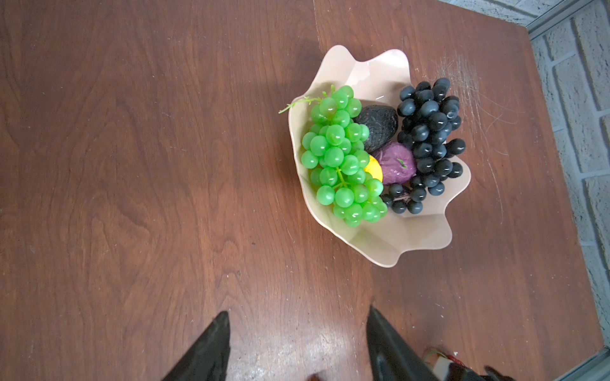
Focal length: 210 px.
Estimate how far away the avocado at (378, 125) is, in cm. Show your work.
Actual span: about 4.7 cm
Opposite edges: (371, 105), (385, 143)
Apparent span = sqrt((385 - 371)^2 + (143 - 105)^2) = 40 px
Distance from the camera = focal length * actual span / apparent span = 210 * 4.7 / 40 = 24.7 cm
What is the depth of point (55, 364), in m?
0.183
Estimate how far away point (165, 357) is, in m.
0.208
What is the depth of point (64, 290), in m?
0.191
